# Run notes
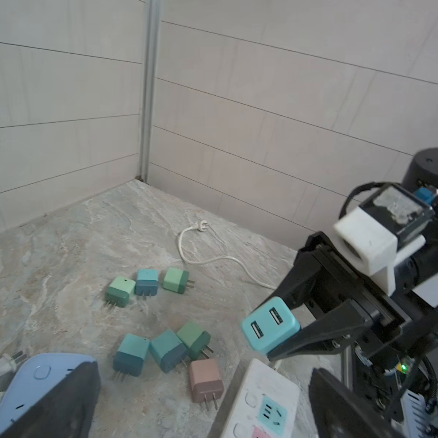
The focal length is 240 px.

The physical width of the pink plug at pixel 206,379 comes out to 0.046 m.
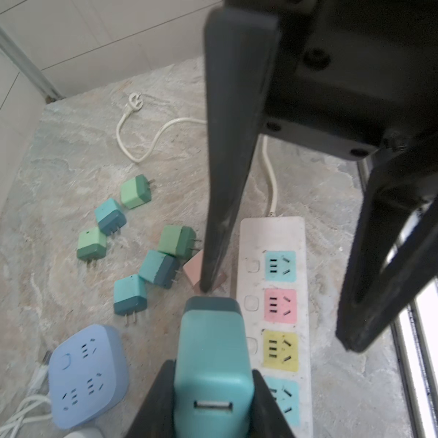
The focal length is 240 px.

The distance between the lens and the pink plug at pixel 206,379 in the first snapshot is 0.351 m.
